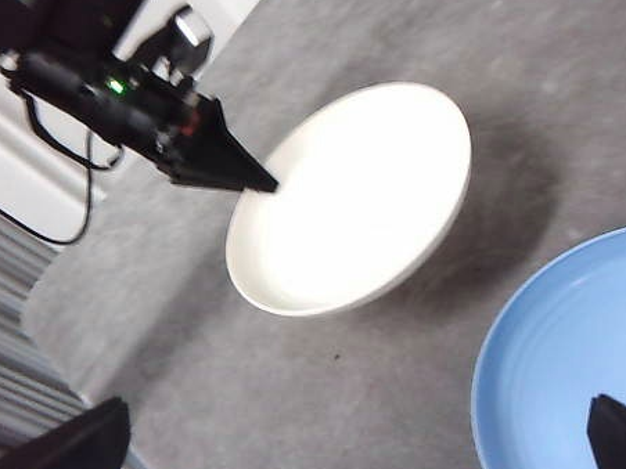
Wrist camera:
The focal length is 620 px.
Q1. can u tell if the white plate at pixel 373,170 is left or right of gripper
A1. right

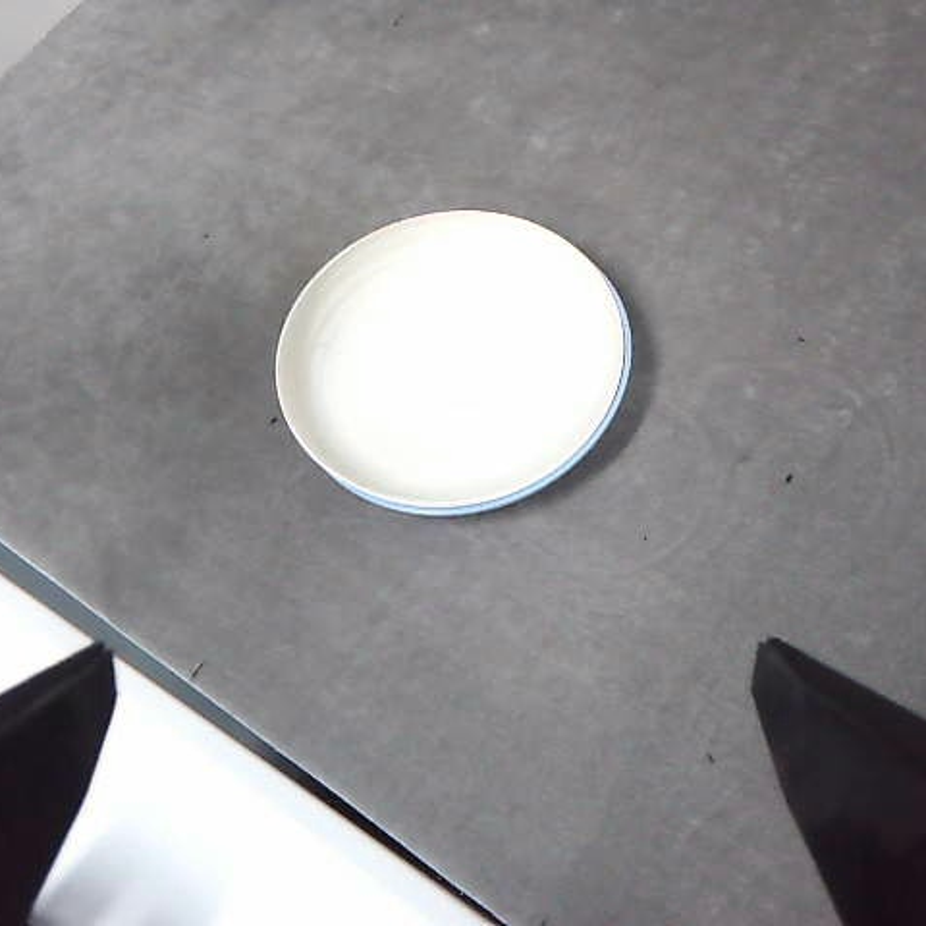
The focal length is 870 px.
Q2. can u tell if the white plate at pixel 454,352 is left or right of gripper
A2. right

